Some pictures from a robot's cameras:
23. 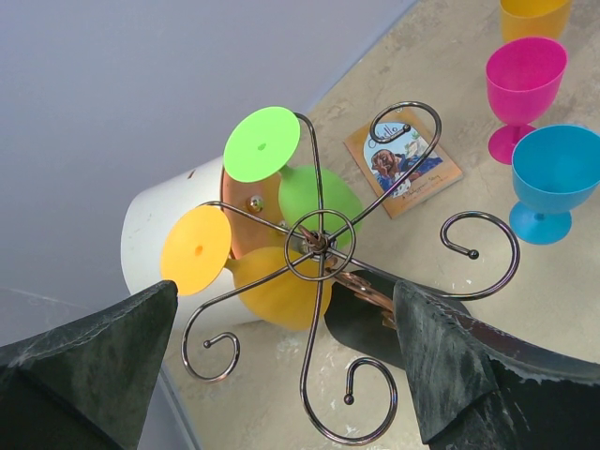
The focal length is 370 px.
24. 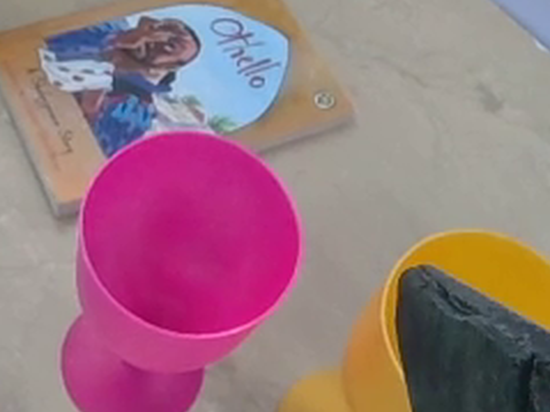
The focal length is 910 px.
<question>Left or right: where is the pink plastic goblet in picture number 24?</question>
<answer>left</answer>
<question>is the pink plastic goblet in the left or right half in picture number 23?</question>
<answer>right</answer>
